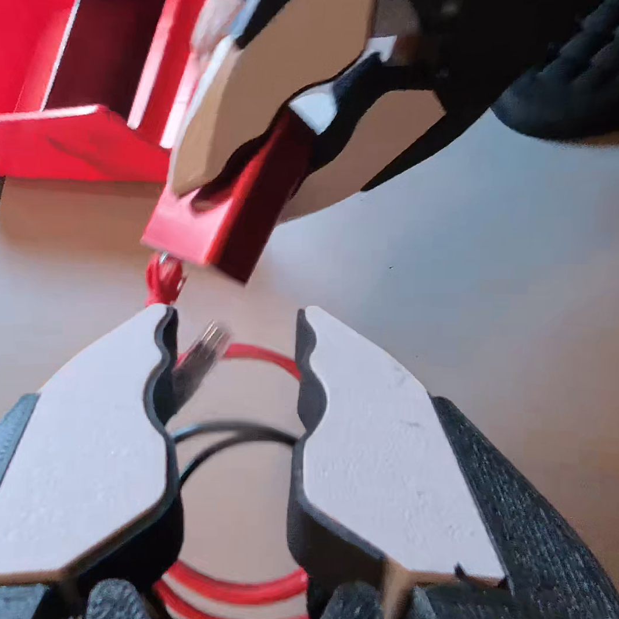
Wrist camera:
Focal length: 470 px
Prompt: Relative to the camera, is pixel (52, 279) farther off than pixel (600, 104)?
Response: yes

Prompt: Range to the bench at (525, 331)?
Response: 25.4 cm

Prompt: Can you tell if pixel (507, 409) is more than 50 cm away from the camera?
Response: no

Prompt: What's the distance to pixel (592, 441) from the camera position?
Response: 23.1 cm

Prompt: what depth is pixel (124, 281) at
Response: 35.1 cm

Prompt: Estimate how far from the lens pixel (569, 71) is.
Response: 26.6 cm

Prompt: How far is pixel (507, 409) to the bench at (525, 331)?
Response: 4.0 cm

